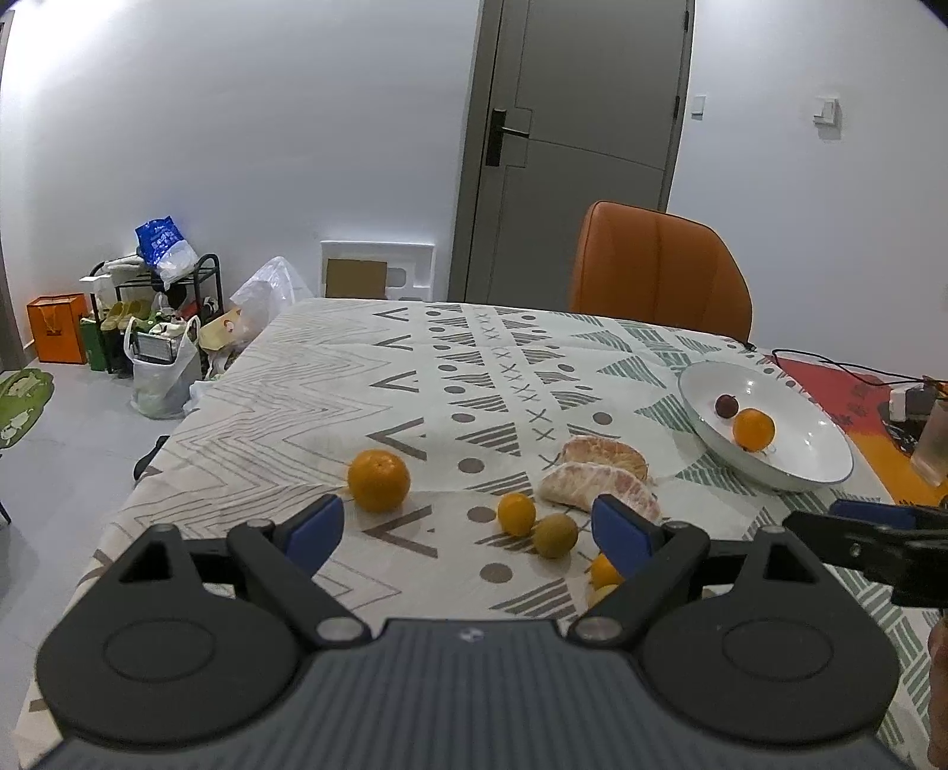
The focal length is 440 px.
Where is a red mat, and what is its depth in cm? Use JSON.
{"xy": [842, 385], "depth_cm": 58.8}
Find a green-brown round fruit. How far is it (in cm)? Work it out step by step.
Location: (556, 535)
Endpoints: (535, 550), (575, 522)
Apparent size = √((575 - 535)² + (550 - 522)²) = 49 px
Real size ≈ 2.9 cm
Depth = focal length · real size / apparent size = 440 · 2.9 / 49 = 26.0 cm
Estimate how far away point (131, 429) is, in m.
1.32
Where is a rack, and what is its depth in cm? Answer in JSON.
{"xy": [219, 279], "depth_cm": 163.5}
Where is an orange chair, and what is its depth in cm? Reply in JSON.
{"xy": [658, 273], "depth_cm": 88.1}
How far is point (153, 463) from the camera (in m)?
0.26
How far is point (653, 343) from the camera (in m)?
0.56
